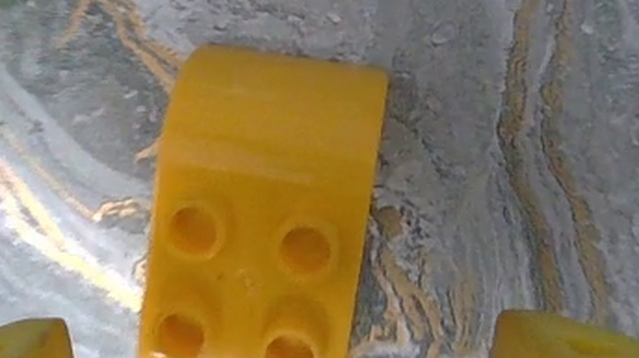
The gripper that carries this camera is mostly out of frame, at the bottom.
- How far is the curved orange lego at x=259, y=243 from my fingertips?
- 0.6 inches
